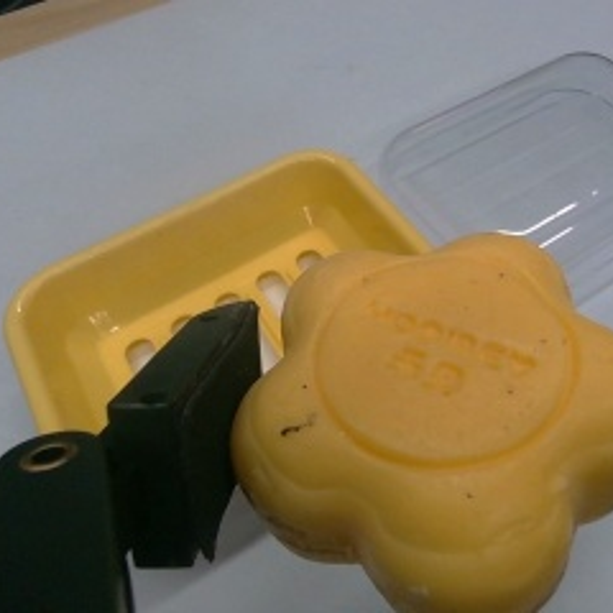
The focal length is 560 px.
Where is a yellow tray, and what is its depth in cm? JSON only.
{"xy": [228, 249], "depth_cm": 21.0}
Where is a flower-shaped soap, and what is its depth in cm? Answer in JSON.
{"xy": [448, 430], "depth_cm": 6.3}
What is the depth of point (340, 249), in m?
0.217
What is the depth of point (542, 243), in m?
0.228
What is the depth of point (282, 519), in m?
0.066
